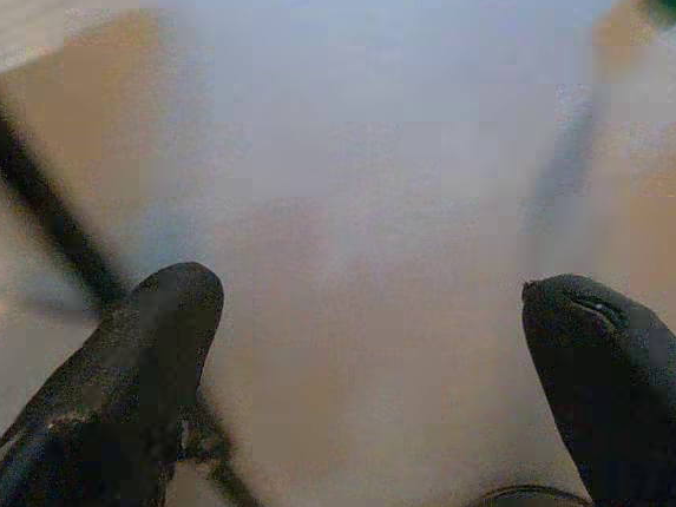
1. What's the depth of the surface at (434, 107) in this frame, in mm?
It's roughly 292mm from the lens.
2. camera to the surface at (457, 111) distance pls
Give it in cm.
29.4cm or so.
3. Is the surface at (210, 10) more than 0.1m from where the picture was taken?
Yes.
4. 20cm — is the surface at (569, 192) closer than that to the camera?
No.
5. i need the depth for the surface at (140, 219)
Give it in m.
It's about 0.333m away.
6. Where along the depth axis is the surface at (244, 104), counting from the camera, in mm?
The surface at (244, 104) sits about 284mm away.
